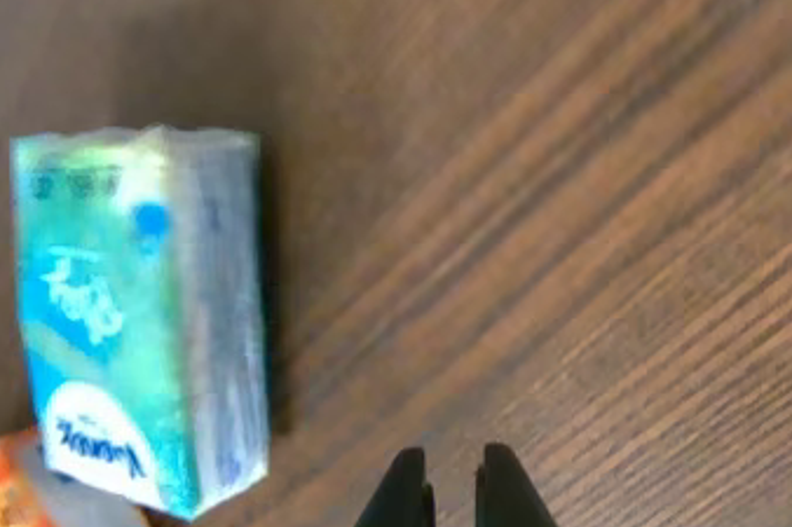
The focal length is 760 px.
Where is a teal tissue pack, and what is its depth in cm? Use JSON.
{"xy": [139, 282], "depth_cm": 14.2}
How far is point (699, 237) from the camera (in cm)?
12.3
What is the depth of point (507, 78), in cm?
13.5
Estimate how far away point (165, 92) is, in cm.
17.4
